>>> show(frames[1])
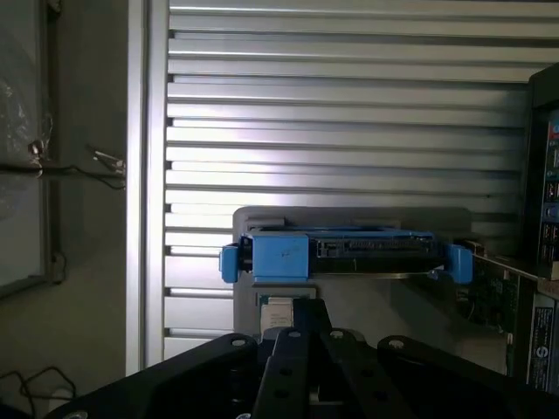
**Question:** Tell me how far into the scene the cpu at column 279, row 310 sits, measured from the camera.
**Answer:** It's 30.5 centimetres away.

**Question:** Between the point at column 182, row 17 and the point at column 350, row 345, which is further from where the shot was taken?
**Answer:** The point at column 182, row 17 is deeper.

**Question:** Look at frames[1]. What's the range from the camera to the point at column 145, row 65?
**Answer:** Somewhere near 31.7 centimetres.

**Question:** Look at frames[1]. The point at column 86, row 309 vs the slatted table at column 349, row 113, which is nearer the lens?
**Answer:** That would be the slatted table at column 349, row 113.

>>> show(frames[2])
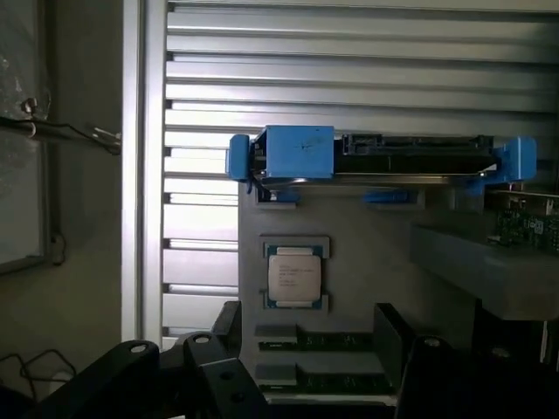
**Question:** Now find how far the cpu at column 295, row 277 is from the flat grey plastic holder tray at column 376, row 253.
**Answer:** They're about 7.2 centimetres apart.

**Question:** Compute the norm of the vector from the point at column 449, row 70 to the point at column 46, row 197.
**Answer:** Just about 116.6 centimetres.

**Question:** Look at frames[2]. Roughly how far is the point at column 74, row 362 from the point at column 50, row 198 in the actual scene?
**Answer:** 57.4 centimetres or so.

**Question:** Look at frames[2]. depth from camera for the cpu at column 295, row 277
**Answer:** Around 27.8 centimetres.

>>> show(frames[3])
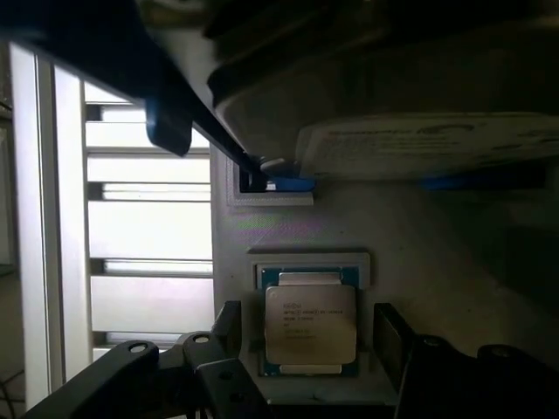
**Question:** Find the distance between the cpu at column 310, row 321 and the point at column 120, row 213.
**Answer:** I get 11.1 centimetres.

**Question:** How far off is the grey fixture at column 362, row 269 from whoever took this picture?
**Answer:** I'd say 15.9 centimetres.

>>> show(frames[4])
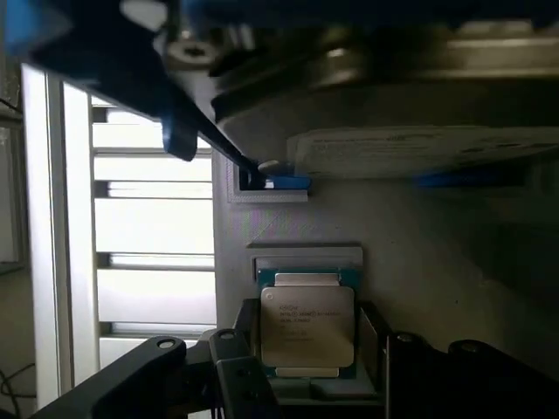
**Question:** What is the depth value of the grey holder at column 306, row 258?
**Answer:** Estimated at 17.1 centimetres.

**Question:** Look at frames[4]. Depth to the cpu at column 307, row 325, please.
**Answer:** 14.2 centimetres from the camera.

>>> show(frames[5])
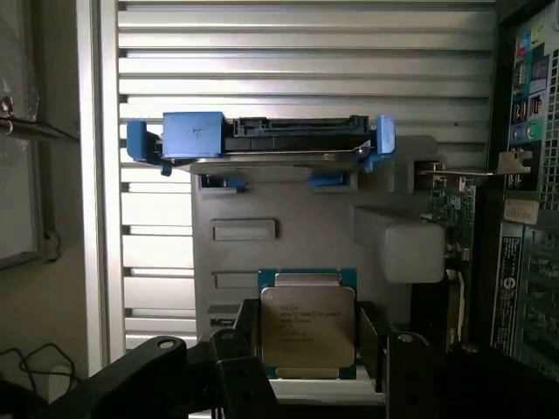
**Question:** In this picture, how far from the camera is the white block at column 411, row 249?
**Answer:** 16.6 centimetres.

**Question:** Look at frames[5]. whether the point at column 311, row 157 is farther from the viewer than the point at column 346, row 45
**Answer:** no

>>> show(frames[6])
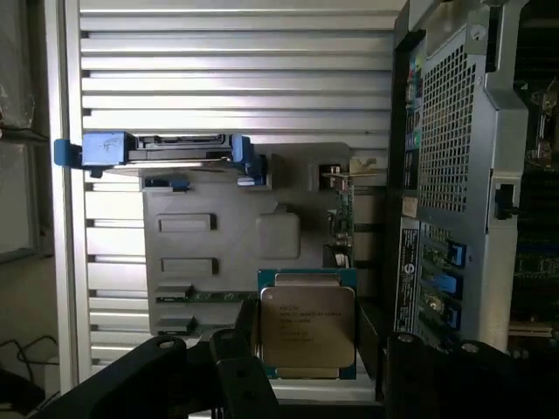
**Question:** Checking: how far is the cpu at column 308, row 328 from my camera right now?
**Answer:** I'd say 13.6 centimetres.

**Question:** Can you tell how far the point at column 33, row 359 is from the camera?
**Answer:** It's about 128.8 centimetres away.

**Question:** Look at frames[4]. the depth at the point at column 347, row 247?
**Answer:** That's 16.9 centimetres.

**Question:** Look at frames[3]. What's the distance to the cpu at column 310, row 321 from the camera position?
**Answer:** Maybe 15.9 centimetres.

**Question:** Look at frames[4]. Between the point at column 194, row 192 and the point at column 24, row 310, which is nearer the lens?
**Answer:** The point at column 194, row 192 is the nearer one.

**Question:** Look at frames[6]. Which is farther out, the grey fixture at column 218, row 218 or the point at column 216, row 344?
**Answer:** The grey fixture at column 218, row 218 is the farther one.

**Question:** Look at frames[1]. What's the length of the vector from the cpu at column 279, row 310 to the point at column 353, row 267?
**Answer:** approx 15.6 centimetres

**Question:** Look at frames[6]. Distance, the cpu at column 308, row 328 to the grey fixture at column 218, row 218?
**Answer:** ~24.1 centimetres

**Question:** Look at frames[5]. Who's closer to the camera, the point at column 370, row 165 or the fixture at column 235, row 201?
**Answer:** Looks like the point at column 370, row 165.

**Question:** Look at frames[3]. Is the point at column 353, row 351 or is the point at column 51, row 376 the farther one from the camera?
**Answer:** The point at column 51, row 376, it's more distant.

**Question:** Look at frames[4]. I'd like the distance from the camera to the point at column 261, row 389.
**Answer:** Its depth is about 7.4 centimetres.

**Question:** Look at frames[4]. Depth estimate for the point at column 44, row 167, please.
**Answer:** Close to 18.4 centimetres.

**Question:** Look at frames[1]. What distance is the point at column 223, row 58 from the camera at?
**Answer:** I'd estimate 31.4 centimetres.

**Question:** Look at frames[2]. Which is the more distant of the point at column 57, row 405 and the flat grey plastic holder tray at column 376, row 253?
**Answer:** The flat grey plastic holder tray at column 376, row 253 is the more distant one.

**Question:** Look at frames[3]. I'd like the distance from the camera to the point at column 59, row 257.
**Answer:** Roughly 18.1 centimetres.

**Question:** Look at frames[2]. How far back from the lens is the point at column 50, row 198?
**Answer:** It's about 109.7 centimetres away.

